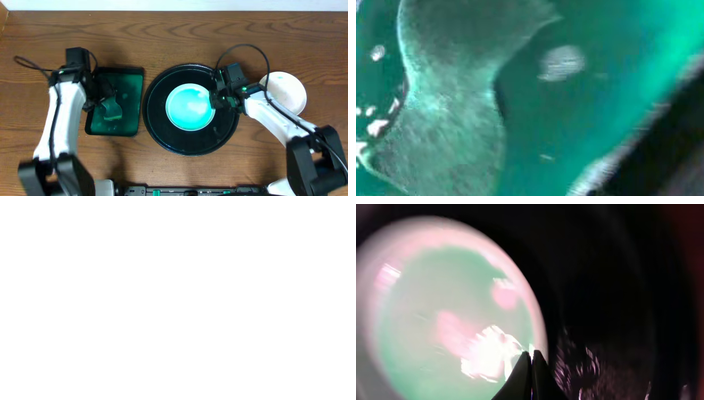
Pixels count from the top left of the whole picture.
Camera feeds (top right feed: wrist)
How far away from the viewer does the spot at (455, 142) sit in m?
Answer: 0.204m or so.
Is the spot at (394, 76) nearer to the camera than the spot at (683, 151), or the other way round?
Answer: The spot at (394, 76) is closer.
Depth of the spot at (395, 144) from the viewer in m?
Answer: It's about 0.195m away.
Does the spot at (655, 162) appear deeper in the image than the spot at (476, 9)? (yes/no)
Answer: Yes
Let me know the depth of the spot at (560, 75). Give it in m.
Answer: I'd say 0.211m.
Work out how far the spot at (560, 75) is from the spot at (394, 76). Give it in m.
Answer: Around 0.091m, point to point.
